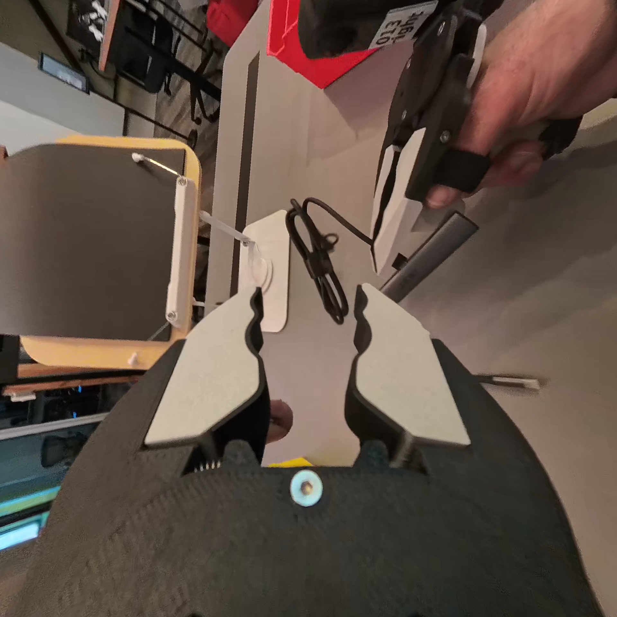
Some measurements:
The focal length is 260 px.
Say whether the hub at [431, 253] is located less than 10 cm from the camera that shot this. Yes or no? No
Say whether the spot at [184, 310] is located less than 20 cm from the camera that shot this. Yes or no? No
Say whether the spot at [406, 450] is located less than 3 cm from the camera that shot this. Yes or no? No
